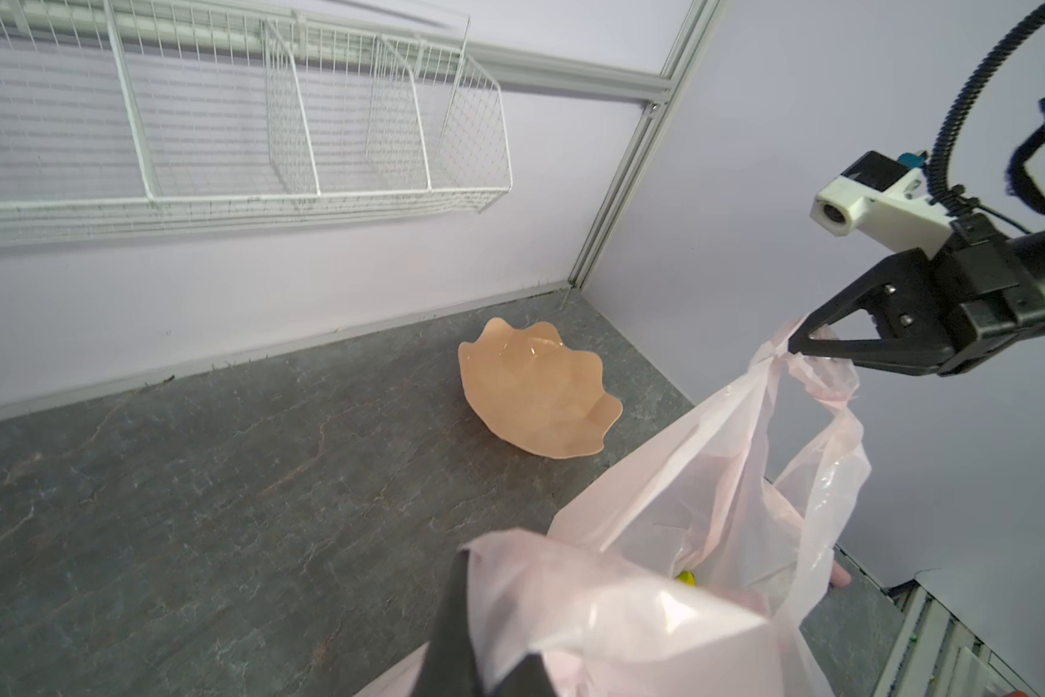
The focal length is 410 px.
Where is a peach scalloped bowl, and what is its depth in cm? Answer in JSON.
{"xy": [533, 384], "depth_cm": 67.2}
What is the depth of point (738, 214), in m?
0.686
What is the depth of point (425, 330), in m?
0.718
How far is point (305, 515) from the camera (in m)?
0.461
